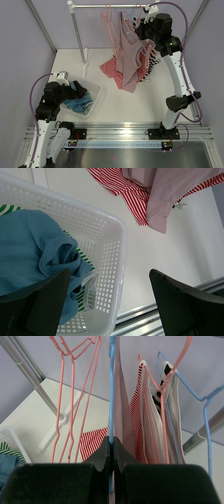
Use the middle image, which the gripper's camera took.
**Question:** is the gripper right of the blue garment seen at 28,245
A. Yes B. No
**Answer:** A

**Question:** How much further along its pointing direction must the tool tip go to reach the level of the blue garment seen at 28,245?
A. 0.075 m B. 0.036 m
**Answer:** A

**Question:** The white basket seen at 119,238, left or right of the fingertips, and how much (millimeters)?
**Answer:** Right: 17 mm

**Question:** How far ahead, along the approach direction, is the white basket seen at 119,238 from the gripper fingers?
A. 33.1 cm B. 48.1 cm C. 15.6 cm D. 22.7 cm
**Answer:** C

